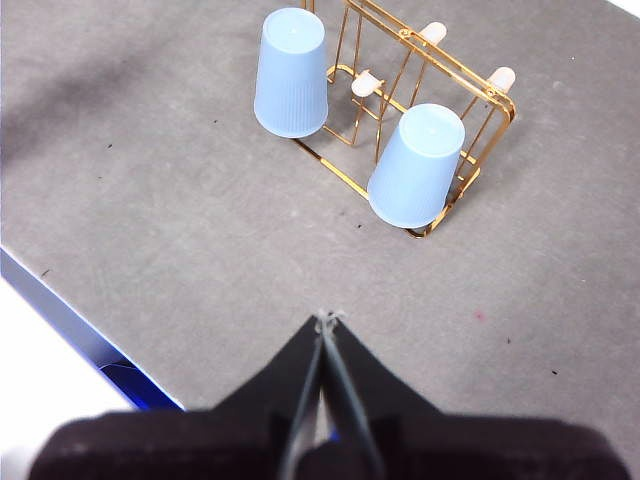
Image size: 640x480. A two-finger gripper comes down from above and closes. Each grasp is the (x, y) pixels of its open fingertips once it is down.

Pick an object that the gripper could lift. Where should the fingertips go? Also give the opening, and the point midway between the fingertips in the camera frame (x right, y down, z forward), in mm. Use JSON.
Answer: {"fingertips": [[377, 140], [462, 179]], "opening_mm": 83, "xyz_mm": [81, -70, 401]}

